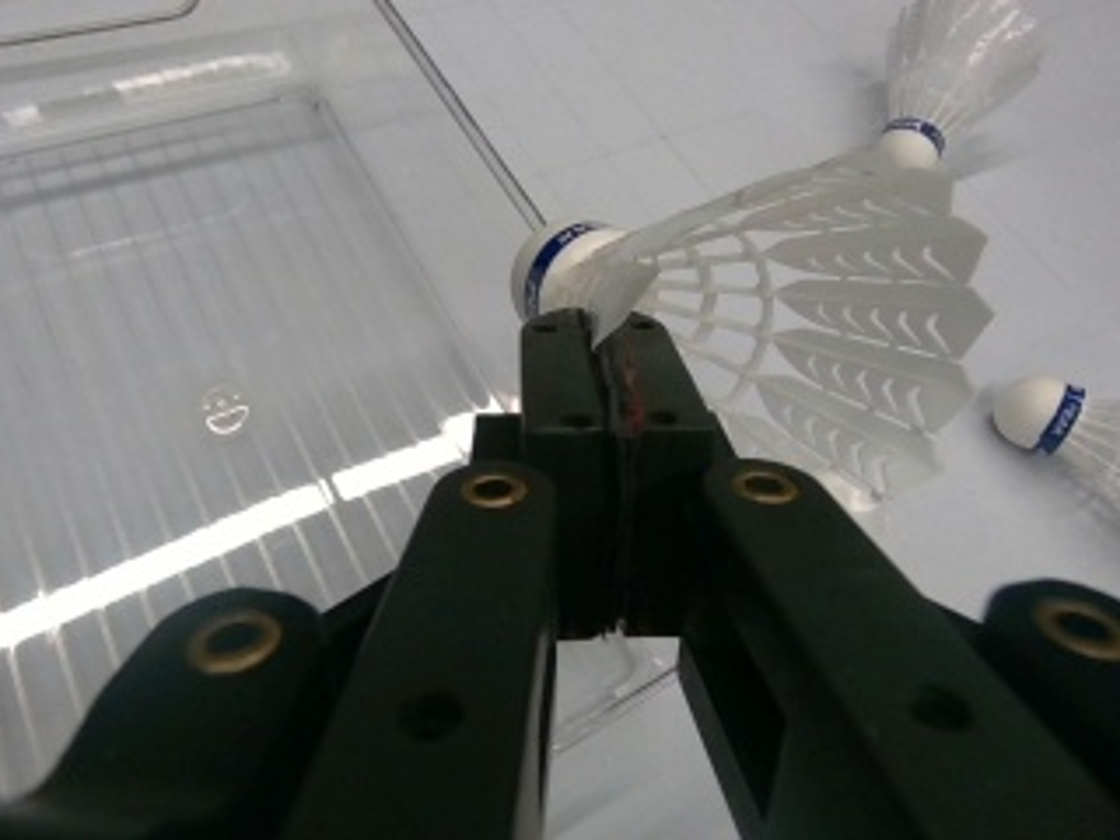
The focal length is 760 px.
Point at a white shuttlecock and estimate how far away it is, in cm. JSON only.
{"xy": [964, 43], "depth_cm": 30.9}
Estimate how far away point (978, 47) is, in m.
0.309
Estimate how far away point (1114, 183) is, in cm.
35.8
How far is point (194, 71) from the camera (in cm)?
28.5
